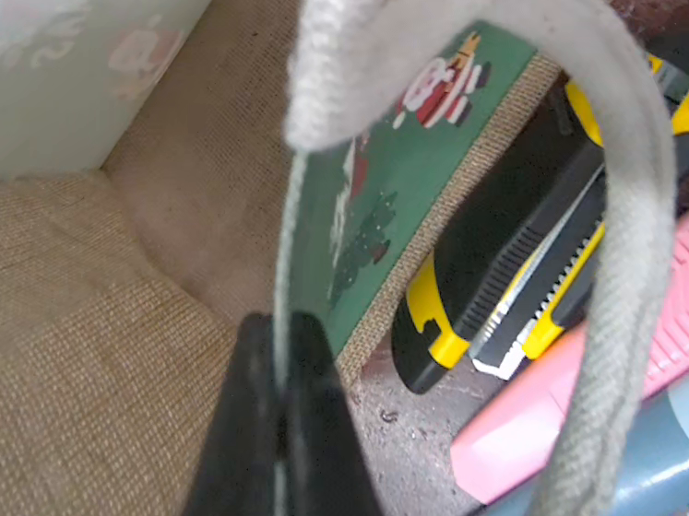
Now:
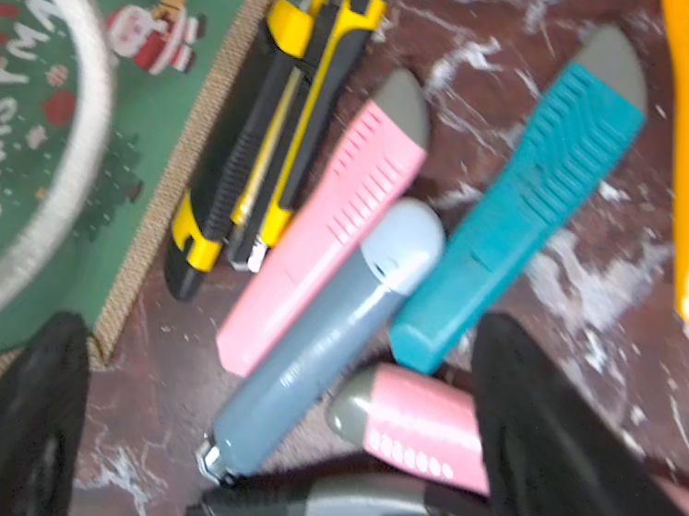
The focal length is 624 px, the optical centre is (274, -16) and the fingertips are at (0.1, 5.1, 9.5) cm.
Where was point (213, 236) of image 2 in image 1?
[465, 332]
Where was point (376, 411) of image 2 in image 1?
out of view
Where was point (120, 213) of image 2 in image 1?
[362, 275]
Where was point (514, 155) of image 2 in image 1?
out of view
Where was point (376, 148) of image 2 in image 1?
out of view
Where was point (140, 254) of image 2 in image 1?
[376, 321]
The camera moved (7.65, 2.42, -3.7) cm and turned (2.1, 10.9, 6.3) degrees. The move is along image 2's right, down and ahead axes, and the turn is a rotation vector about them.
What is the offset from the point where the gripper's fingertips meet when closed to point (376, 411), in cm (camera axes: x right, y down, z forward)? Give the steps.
In image 1: out of view, so can't triangulate
Estimated depth: about 26.5 cm
Right of the camera: about 4.4 cm
Down from the camera: about 16.9 cm
Offset = (right, down, depth) - fingertips = (4.4, 16.9, 26.5) - (0.1, 5.1, 9.5) = (4.3, 11.8, 17.0) cm
Would closing now pinch that exact spot? no
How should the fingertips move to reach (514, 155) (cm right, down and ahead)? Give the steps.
In image 1: out of view, so can't triangulate
Estimated depth: about 26.1 cm
Right of the camera: about 10.1 cm
Down from the camera: about 6.7 cm
Offset = (right, down, depth) - fingertips = (10.1, 6.7, 26.1) - (0.1, 5.1, 9.5) = (10.0, 1.6, 16.6) cm
Would closing now pinch that exact spot? no
